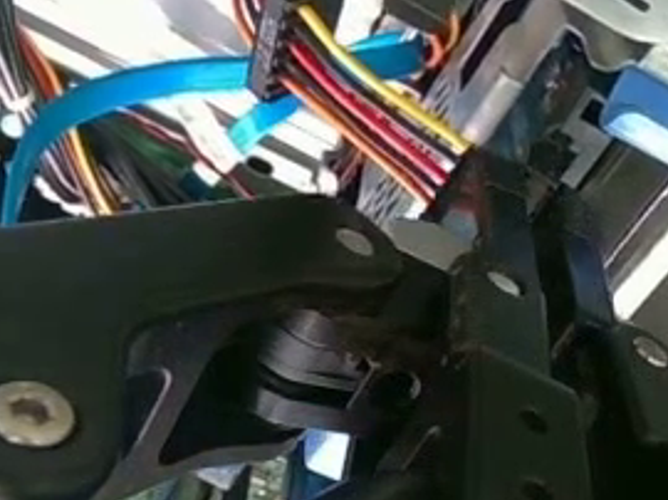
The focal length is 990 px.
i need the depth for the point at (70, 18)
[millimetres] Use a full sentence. The estimated depth of the point at (70, 18) from the camera is 321 mm.
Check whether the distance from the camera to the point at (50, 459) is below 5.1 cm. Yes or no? No
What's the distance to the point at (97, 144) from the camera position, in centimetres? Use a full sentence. The range from the camera to the point at (97, 144) is 26.6 cm.
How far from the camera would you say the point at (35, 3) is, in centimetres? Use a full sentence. From where the picture was taken, the point at (35, 3) is about 32.0 cm away.
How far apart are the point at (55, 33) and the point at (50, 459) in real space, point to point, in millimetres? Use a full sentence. As the crow flies, the point at (55, 33) to the point at (50, 459) is 276 mm.
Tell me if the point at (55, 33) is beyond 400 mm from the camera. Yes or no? No
